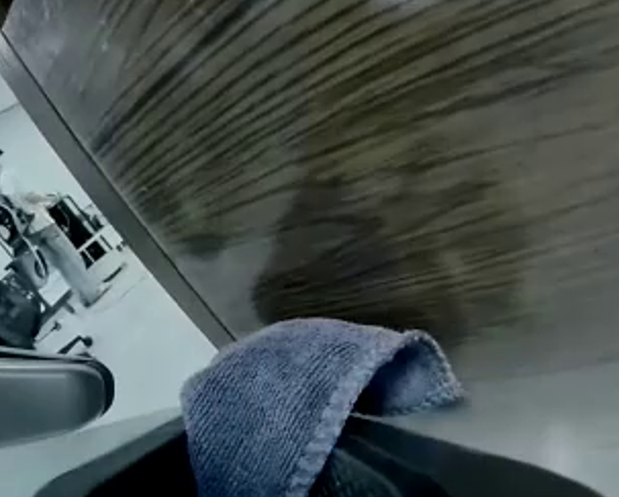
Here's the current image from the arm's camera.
[INFO] more distant of the blue cloth near column 284, row 420 / point column 415, row 268: point column 415, row 268
[INFO] 3D distance between the blue cloth near column 284, row 420 and point column 250, row 1: 94 millimetres
[INFO] the cabinet door near column 468, row 43 camera range: 52 millimetres
[INFO] sensor-to-point column 250, row 1 distance: 55 millimetres
[INFO] more distant of point column 1, row 109 / point column 72, row 146: point column 1, row 109
[INFO] point column 213, row 62 z distance from camera: 65 millimetres
